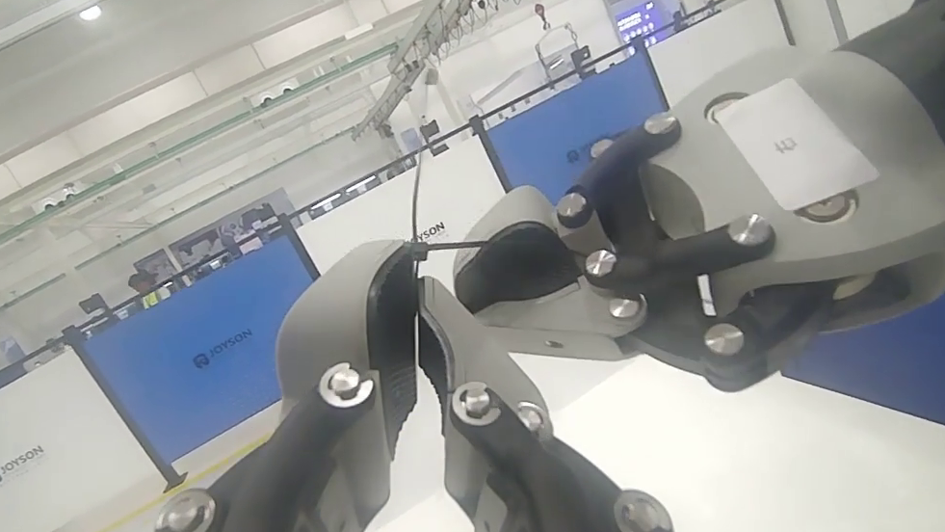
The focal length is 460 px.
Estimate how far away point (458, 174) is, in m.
3.102
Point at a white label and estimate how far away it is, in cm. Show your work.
Location: (789, 141)
Edge pixels: (758, 175), (831, 120)
Size in pixels = sqrt((831 - 758)^2 + (175 - 120)^2) = 91 px
Actual size: about 2.1 cm
Depth = focal length * actual size / size in pixels = 460 * 2.1 / 91 = 10.6 cm
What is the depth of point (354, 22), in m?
6.147
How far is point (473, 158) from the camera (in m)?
3.110
